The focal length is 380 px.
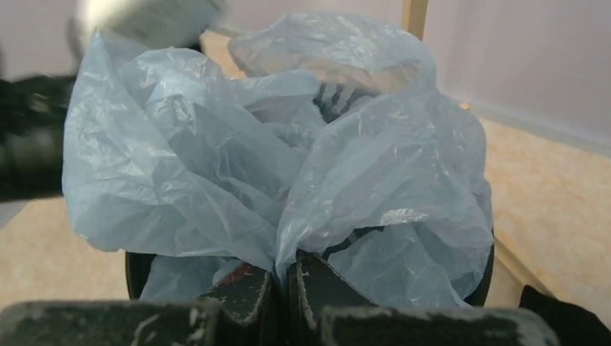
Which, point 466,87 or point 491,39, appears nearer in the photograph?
point 491,39

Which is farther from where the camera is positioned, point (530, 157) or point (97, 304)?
point (530, 157)

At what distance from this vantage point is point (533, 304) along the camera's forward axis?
0.427m

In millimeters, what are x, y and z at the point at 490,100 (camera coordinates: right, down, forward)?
(299, -117, 616)

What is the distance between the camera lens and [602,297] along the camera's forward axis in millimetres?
442

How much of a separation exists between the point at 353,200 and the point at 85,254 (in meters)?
0.569

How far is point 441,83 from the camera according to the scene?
643 mm

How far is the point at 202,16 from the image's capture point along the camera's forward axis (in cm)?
14.1

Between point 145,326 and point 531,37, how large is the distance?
607 millimetres

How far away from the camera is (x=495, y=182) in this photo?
0.539 metres

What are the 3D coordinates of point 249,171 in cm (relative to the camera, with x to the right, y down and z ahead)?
(-1.9, -0.1, 12.5)

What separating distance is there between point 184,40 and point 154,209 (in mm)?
73

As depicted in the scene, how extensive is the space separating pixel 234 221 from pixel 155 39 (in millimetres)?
79

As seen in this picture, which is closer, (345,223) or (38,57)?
(345,223)

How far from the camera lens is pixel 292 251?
10.5 centimetres

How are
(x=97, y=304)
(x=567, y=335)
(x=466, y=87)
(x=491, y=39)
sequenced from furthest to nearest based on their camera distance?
(x=466, y=87)
(x=491, y=39)
(x=567, y=335)
(x=97, y=304)

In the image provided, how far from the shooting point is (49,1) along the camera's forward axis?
0.586 metres

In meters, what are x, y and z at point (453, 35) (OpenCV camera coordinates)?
(0.221, -0.206, 0.568)

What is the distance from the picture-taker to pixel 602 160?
0.539 meters

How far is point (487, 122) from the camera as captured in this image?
60.0 centimetres

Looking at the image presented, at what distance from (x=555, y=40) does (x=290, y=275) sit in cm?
56.0

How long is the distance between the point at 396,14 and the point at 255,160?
550 millimetres

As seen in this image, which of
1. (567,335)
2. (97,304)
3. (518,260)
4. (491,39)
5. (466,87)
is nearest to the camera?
(97,304)
